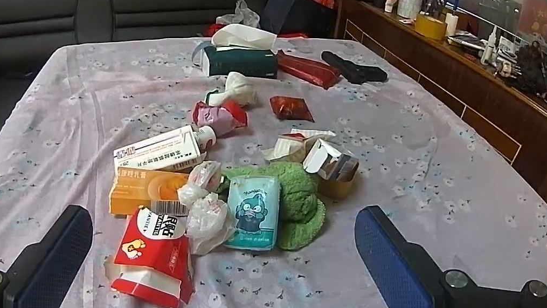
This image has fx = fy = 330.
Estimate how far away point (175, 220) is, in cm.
31.2
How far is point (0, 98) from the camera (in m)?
1.261
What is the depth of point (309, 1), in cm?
143.8
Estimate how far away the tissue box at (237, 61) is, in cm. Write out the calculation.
Actual size ~ 15.4 cm
Edges: (201, 60), (276, 63)
Size in pixels = sqrt((276 - 201)**2 + (63 - 60)**2) = 75 px
Depth = focal length * actual size / size in pixels = 330 * 15.4 / 75 = 67.8 cm
